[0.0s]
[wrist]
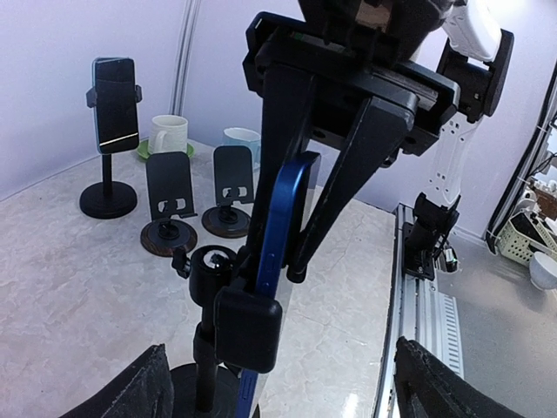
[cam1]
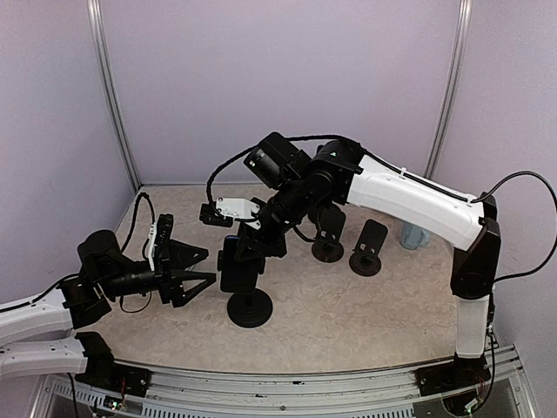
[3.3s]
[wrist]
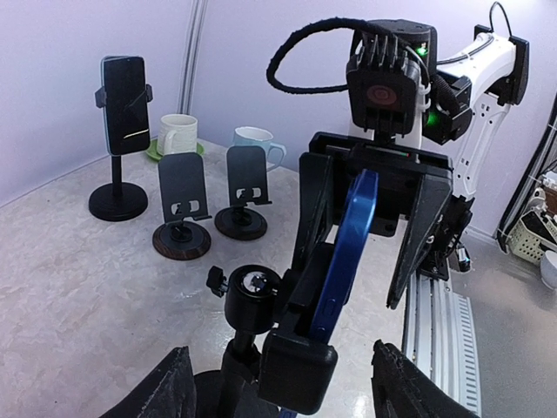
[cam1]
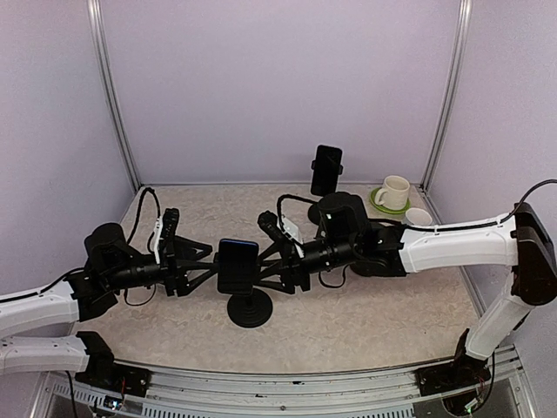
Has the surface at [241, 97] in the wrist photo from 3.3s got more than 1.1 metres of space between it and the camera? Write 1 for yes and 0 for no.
0
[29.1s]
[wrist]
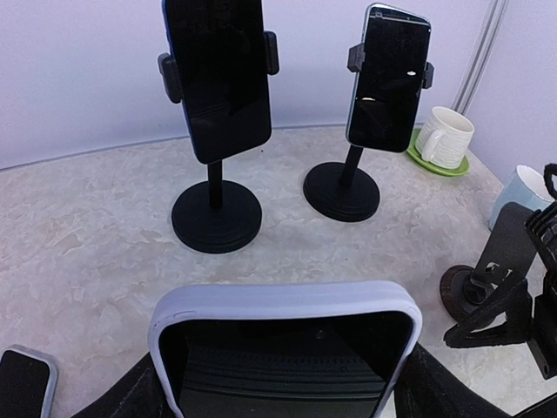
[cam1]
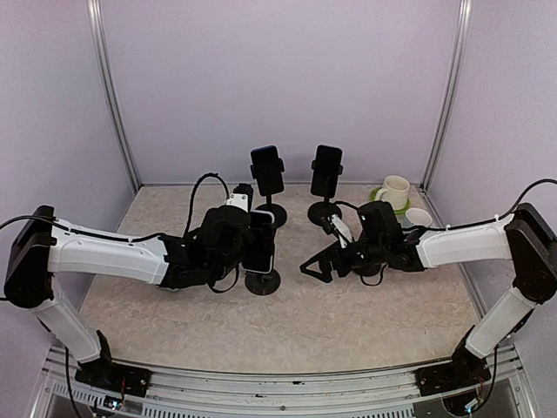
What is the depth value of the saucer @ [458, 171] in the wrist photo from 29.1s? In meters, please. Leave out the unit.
0.51
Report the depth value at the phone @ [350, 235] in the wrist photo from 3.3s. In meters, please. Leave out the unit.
0.09
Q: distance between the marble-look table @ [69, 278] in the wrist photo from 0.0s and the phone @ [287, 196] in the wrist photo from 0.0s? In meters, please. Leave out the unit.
0.39
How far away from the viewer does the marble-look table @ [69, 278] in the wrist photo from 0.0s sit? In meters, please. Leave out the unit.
0.35
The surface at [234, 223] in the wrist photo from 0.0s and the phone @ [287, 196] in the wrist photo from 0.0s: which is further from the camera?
surface at [234, 223] in the wrist photo from 0.0s
